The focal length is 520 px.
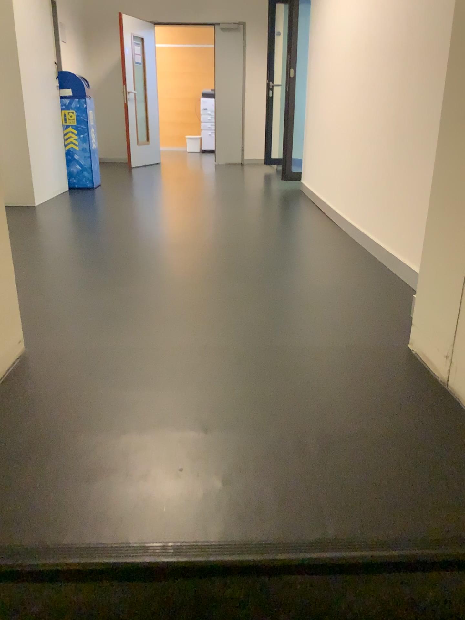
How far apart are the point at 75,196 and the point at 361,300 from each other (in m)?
3.47

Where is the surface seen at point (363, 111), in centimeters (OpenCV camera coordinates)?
(76, -111, 299)

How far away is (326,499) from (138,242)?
228 cm

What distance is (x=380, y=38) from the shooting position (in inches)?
105

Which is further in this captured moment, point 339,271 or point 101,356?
point 339,271

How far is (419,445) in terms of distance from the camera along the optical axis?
45.5 inches

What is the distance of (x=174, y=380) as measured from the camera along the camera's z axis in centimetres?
145

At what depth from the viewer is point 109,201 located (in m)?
4.50

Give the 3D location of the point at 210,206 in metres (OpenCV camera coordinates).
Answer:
(-0.17, -0.80, 4.22)

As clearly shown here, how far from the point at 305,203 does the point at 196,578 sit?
12.5 feet

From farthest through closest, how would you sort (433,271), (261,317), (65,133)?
(65,133) → (261,317) → (433,271)

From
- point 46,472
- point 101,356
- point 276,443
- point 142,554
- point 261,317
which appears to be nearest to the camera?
point 142,554

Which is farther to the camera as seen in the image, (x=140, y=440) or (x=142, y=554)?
(x=140, y=440)

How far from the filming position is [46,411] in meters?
1.29

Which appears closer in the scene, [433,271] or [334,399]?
[334,399]

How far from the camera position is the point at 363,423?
1240mm

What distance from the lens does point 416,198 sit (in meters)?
2.23

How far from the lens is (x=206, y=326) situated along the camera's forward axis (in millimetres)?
1823

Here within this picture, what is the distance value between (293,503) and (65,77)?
485 centimetres

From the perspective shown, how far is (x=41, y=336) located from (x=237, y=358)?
0.67 metres

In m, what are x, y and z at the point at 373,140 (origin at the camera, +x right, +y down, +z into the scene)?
(0.77, -0.89, 2.81)

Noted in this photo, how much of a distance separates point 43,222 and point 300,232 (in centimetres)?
177

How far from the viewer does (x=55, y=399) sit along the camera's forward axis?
134cm
